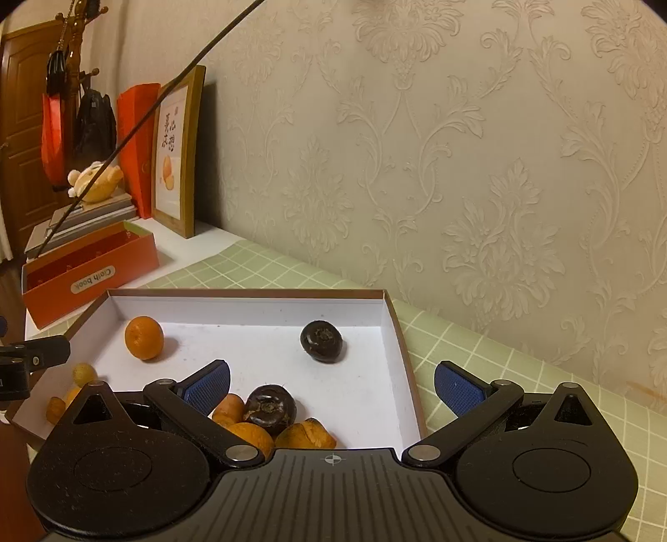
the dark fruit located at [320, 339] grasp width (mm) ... 40
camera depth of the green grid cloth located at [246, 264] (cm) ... 46
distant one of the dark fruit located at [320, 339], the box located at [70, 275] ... box
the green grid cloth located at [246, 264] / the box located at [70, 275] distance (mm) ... 278
